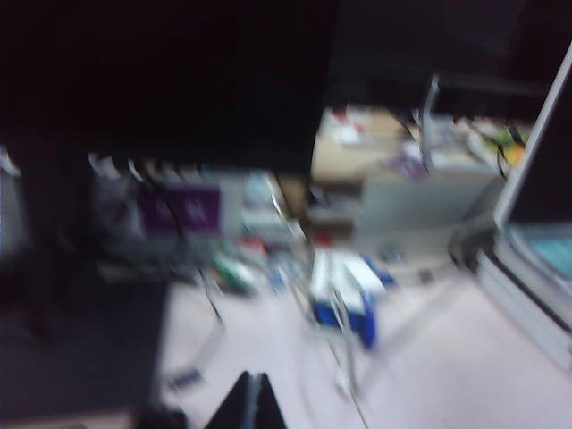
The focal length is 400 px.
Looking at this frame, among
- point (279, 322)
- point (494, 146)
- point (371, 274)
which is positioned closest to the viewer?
point (279, 322)

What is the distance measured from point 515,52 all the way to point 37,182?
2.722ft

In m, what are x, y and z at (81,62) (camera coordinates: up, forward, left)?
(0.120, 0.318, 0.165)

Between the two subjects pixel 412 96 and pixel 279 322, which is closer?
pixel 279 322

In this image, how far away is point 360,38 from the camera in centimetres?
70.6

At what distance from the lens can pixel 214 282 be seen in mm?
632

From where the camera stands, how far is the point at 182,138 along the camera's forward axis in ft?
1.178

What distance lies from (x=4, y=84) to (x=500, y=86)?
82.3 centimetres

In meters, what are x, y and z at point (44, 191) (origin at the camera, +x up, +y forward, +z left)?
(0.027, 0.461, 0.282)

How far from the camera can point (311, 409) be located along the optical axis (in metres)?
0.475

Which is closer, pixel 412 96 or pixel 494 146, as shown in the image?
pixel 412 96

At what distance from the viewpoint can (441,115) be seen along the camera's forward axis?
82.0 cm

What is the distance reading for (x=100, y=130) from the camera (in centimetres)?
34.8

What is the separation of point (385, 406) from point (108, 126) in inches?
17.06

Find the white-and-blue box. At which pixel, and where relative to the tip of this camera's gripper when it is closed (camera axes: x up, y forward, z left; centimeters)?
[344, 296], offset (-8.5, 52.4, -8.7)

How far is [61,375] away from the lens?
0.455 meters

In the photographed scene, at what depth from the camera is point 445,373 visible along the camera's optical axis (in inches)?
21.63

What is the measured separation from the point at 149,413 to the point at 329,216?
0.441 metres
